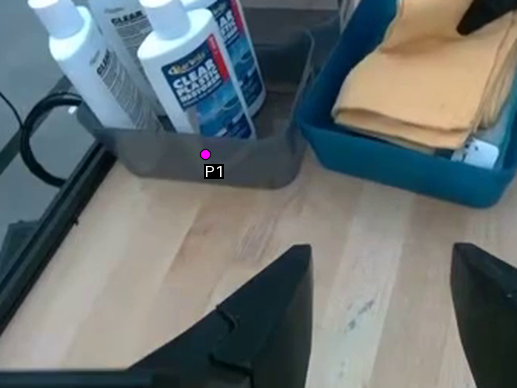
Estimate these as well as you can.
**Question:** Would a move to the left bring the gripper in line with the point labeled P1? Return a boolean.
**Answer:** true

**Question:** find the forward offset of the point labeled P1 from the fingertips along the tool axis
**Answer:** 31.0 cm

